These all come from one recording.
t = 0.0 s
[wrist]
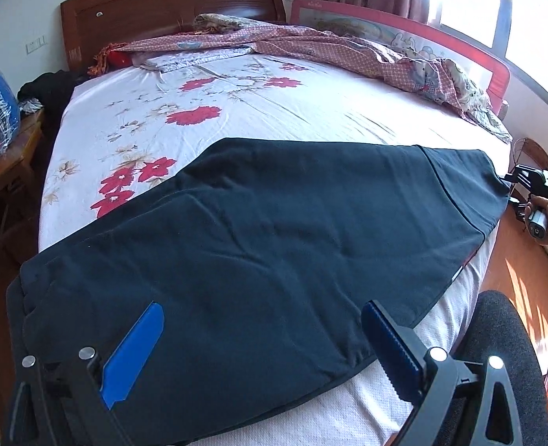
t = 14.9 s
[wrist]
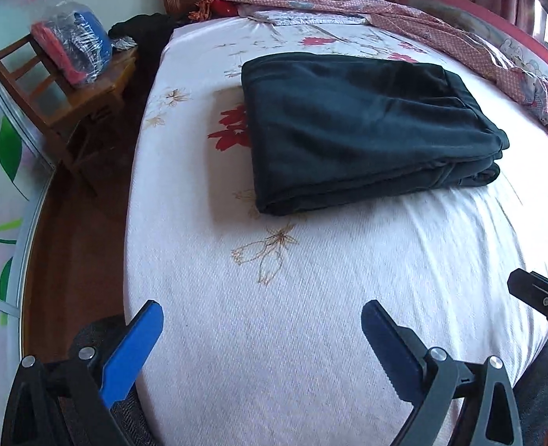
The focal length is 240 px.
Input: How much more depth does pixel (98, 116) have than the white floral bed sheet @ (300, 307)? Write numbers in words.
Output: Seventy-five centimetres
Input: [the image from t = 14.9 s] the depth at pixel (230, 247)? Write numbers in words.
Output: Eighteen centimetres
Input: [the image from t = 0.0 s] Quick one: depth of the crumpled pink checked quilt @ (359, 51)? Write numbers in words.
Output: Seventy-three centimetres
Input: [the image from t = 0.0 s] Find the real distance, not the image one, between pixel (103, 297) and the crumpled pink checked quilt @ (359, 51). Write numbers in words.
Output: One hundred four centimetres
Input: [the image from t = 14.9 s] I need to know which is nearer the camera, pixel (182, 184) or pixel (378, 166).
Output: Pixel (378, 166)
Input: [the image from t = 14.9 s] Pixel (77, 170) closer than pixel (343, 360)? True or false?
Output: False
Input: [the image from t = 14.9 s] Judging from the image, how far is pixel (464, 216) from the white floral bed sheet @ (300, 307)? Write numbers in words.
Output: Eighteen centimetres
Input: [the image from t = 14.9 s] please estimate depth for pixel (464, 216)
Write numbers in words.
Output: Eighteen centimetres
